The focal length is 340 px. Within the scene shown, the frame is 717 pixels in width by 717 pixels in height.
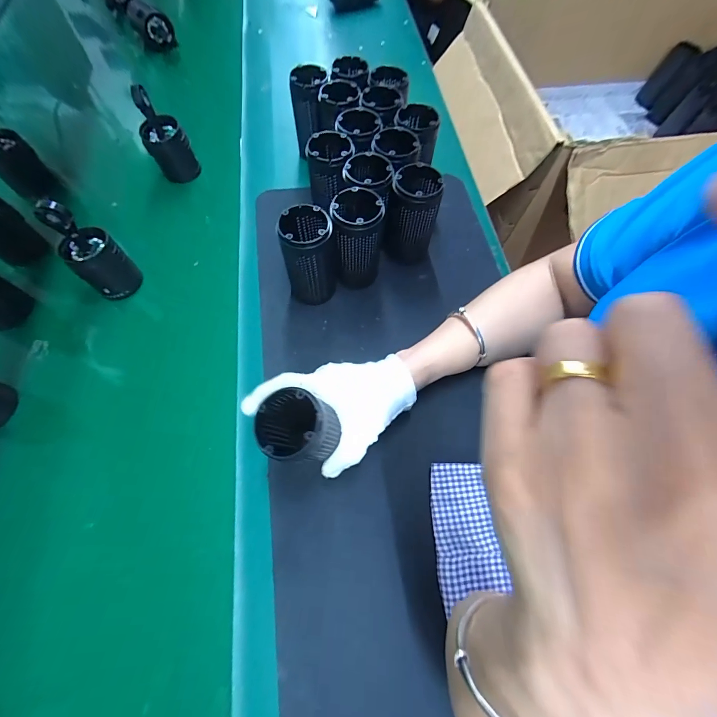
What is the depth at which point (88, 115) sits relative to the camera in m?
1.072

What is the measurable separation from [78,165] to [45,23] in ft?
1.139

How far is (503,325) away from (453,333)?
0.048 meters

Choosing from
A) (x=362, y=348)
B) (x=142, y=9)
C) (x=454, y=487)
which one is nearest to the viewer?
(x=454, y=487)

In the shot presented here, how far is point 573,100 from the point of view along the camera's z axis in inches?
30.17

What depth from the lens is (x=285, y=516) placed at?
1.054 ft

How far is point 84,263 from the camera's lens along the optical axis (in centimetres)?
37.5

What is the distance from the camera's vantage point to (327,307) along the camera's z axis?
0.408 metres

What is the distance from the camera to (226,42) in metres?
1.095

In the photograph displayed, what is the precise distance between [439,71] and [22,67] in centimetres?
109.8

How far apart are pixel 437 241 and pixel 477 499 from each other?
12.43 inches

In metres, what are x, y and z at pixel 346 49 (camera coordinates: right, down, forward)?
(-0.023, -0.602, 0.663)

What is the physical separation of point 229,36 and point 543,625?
156.1cm

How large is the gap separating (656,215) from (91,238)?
0.547 metres

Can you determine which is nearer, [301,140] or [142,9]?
[301,140]

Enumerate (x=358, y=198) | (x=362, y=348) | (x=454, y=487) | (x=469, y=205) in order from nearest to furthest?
(x=454, y=487) < (x=358, y=198) < (x=362, y=348) < (x=469, y=205)

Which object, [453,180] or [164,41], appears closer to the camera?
[453,180]

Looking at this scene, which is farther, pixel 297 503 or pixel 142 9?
pixel 142 9

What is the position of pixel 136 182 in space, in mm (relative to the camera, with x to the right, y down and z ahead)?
(-808, -639, 1237)

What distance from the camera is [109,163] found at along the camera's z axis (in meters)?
1.164

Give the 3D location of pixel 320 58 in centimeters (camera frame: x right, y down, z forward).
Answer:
(-7.5, -59.6, 67.6)

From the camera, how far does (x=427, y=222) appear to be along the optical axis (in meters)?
0.369

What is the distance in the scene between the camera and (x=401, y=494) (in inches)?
13.98
